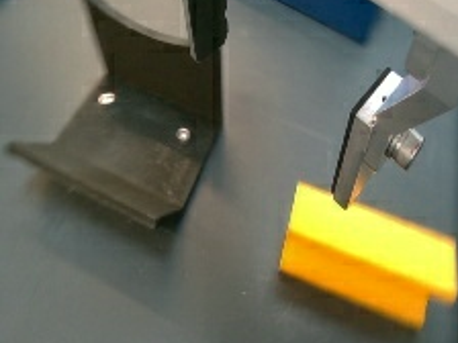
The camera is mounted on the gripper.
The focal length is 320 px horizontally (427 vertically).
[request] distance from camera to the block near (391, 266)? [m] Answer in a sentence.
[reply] The block near (391, 266) lies at roughly 0.184 metres from the camera.
